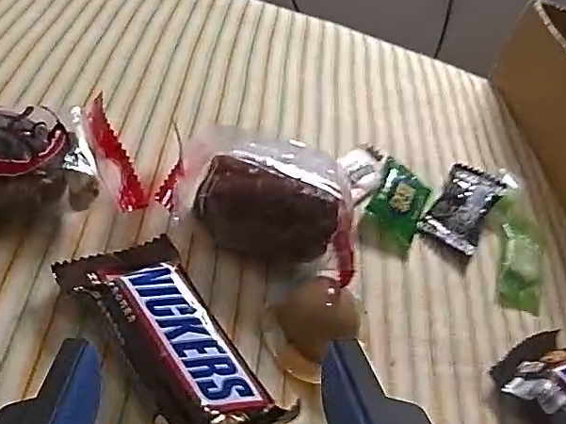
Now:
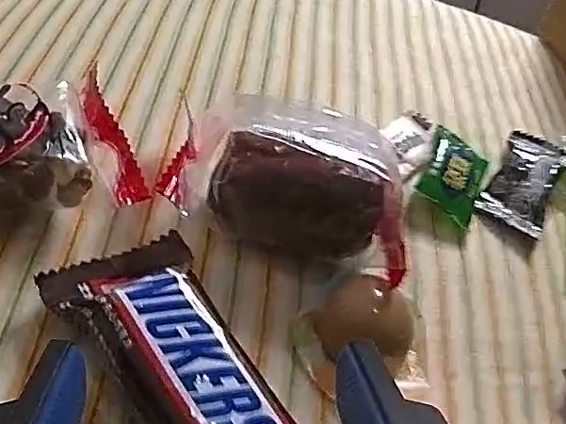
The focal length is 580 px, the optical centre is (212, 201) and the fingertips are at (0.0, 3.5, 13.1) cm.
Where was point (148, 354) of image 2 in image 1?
[147, 327]
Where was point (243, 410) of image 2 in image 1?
[222, 373]
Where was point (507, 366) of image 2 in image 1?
[440, 359]
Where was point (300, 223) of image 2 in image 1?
[270, 232]
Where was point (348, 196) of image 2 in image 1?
[309, 212]
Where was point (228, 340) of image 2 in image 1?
[210, 320]
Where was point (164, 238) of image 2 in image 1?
[156, 240]
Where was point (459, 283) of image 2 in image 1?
[401, 289]
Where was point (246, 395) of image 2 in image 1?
[224, 361]
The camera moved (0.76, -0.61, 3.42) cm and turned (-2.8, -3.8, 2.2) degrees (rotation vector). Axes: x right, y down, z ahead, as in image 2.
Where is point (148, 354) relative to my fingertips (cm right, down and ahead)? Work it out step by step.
Same point in image 1: (147, 327)
Lens distortion: small
With the camera's turn undone = (147, 327) rotated by (2.8, 3.8, -2.2) degrees = (190, 299)
Shift in y = 299 - 354 = -55 px
Pixels from centre = 299 - 201 = 98 px
Depth = (focal length · move down - pixels from centre · move ahead) / shift = (580 · (-0.61) - 98 · 3.42) / (-55) = (-353.8 - 335.16) / (-55) = -688.96 / (-55) = 12.5 cm
Right of the camera = (x - centre x) · depth / focal length = (148 - 212) · 12.5 / 580 = -1.4 cm
Down from the camera = (y - centre y) · depth / focal length = (354 - 201) · 12.5 / 580 = 3.3 cm
Offset = (right, down, depth) - fingertips = (-1.4, 3.3, 12.5) - (0.0, 3.5, 13.1) = (-1.4, -0.2, -0.6) cm
Between the fingers? yes
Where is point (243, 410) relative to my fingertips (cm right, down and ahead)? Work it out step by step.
Same point in image 1: (222, 373)
Lens distortion: small
With the camera's turn undone = (222, 373) rotated by (2.8, 3.8, -2.2) degrees = (266, 342)
Shift in y = 342 - 410 = -68 px
Pixels from centre = 342 - 201 = 141 px
Depth = (focal length · move down - pixels from centre · move ahead) / shift = (580 · (-0.61) - 141 · 3.42) / (-68) = (-353.8 - 482.22) / (-68) = -836.02 / (-68) = 12.3 cm
Right of the camera ≈ 0.7 cm
Down from the camera ≈ 4.6 cm
Offset = (right, down, depth) - fingertips = (0.7, 4.6, 12.3) - (0.0, 3.5, 13.1) = (0.7, 1.1, -0.8) cm
Between the fingers? yes
